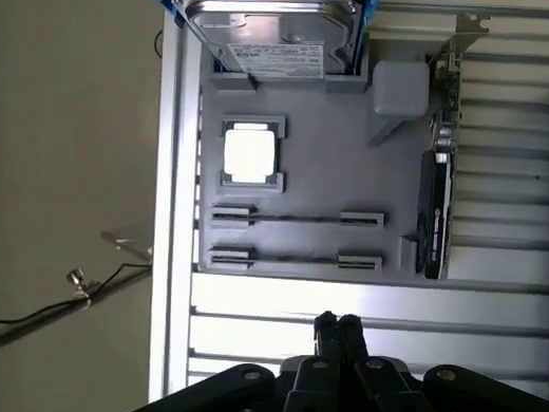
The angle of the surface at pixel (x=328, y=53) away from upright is 1 deg.
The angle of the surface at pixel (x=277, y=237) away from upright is 88 deg.
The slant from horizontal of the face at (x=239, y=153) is 1 deg.
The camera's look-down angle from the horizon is 83 deg.
